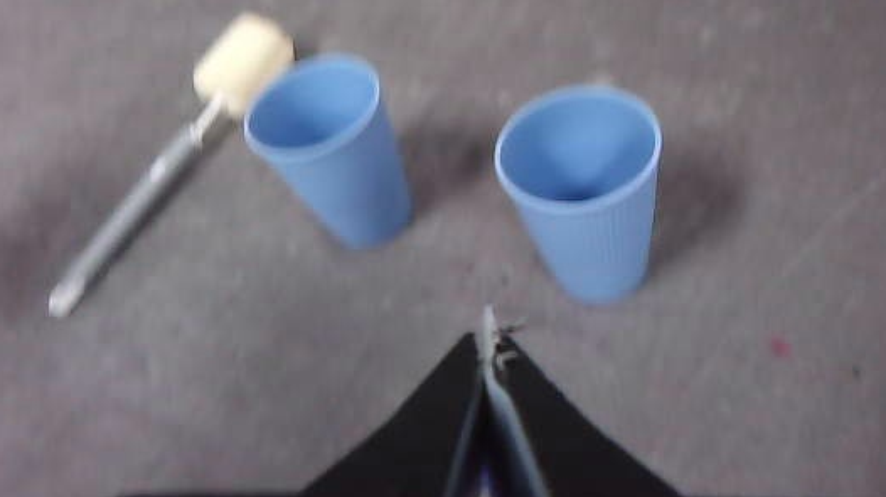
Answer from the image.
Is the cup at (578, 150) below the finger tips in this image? No.
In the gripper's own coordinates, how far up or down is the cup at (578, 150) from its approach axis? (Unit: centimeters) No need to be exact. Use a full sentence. The up/down offset of the cup at (578, 150) from the tool axis, in the tool frame, is 5 cm down.
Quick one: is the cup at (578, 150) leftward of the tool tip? No.
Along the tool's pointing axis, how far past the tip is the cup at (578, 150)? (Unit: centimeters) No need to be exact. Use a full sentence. The remaining forward travel before the fingers are even with the cup at (578, 150) is 29 cm.
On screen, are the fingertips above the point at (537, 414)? Yes.
